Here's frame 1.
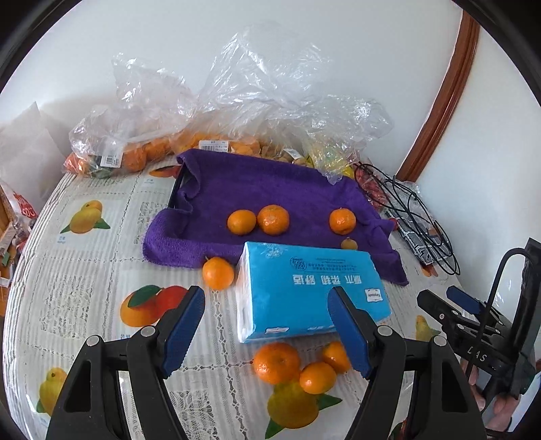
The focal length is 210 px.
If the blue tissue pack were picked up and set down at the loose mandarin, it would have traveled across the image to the left.
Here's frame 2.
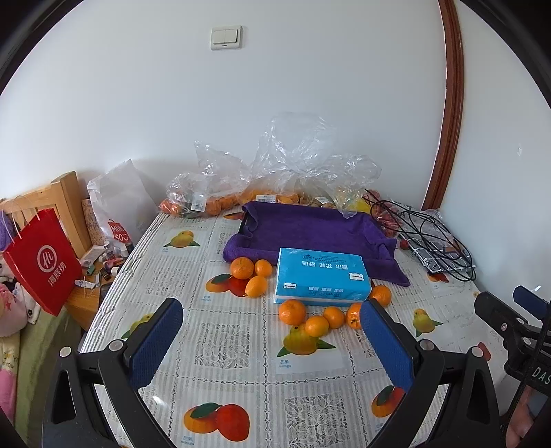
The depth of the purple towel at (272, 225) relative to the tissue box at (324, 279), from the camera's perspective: farther.
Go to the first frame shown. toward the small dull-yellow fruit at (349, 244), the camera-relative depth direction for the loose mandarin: farther
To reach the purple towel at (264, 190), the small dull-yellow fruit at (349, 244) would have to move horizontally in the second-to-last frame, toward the left.
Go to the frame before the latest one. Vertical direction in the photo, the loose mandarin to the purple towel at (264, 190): up.
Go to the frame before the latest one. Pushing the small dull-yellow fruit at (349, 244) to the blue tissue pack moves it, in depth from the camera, closer
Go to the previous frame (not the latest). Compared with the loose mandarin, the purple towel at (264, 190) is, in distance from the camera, farther.
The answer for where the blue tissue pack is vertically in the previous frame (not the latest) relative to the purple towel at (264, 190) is down.
